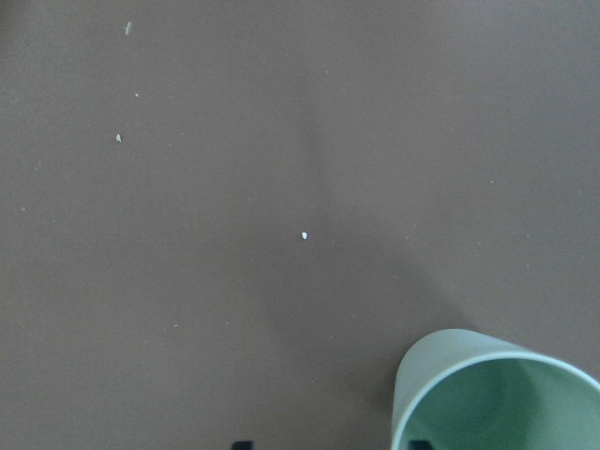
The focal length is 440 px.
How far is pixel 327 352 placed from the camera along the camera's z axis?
0.223 metres

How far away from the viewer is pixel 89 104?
239 mm

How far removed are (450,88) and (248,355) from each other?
170 millimetres

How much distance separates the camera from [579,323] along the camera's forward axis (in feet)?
0.688

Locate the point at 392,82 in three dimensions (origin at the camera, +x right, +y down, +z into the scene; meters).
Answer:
(0.047, -0.073, 0.221)

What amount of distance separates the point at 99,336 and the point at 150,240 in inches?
2.33

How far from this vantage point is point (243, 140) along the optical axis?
0.229 meters

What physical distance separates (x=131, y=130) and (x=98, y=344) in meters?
0.117

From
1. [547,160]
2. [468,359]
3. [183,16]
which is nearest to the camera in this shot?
[468,359]

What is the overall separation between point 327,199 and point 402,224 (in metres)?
0.040

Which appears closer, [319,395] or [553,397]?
[553,397]

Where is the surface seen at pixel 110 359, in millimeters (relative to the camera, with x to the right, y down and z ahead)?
(-103, 71, 236)

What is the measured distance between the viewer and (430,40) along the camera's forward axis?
0.719 ft

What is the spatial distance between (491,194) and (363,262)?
0.071 metres

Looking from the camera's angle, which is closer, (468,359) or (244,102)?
(468,359)

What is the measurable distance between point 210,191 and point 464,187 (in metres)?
0.130

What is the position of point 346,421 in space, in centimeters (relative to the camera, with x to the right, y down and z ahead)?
(2.3, 9.8, 22.1)

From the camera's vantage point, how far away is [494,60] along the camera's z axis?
216 millimetres

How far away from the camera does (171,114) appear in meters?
0.234

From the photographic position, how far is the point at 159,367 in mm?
233

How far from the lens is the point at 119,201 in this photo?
236mm

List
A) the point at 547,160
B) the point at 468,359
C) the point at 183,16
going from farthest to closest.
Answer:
the point at 183,16 → the point at 547,160 → the point at 468,359

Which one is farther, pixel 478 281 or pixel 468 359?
pixel 478 281
